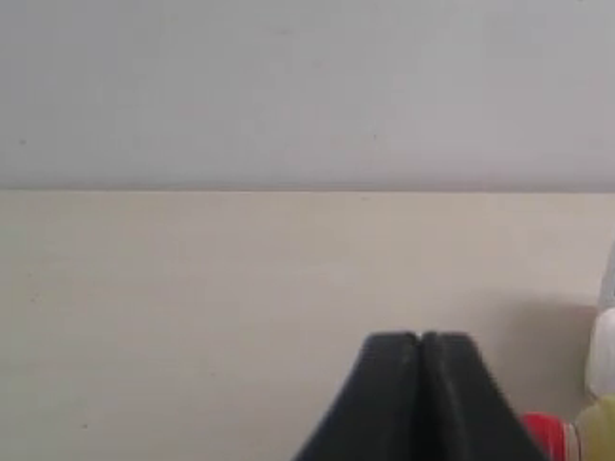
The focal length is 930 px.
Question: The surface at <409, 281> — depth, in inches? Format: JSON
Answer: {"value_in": 24.2}

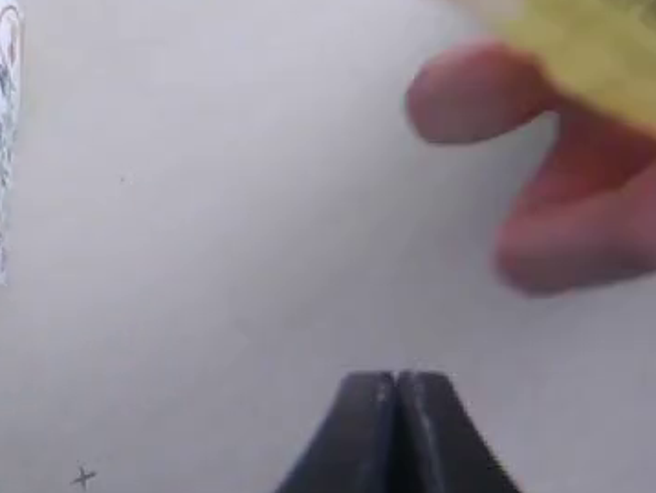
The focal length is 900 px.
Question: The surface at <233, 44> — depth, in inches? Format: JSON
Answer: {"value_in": 16.9}

